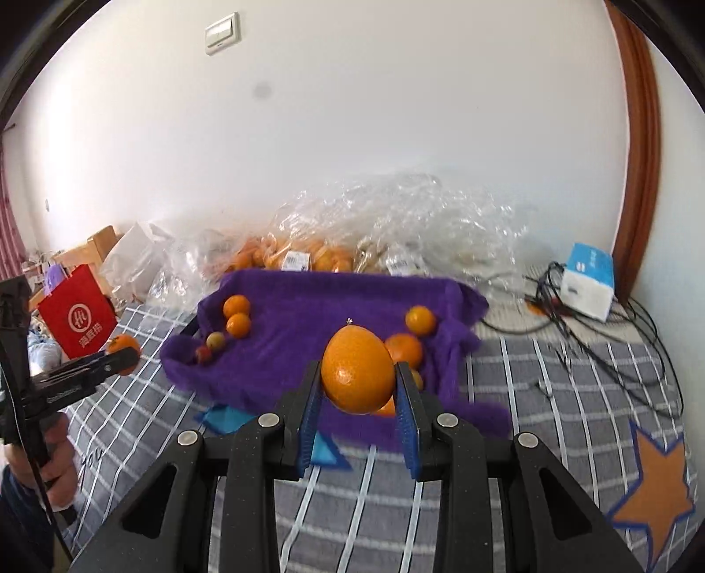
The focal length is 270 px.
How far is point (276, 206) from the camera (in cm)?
51.6
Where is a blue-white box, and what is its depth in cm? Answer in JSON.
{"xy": [588, 275], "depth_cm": 27.8}
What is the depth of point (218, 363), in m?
0.29
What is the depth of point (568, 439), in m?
0.17
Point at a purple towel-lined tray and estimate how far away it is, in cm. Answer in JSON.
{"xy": [297, 311], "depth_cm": 36.4}
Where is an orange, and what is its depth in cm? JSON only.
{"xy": [356, 365], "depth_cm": 10.4}
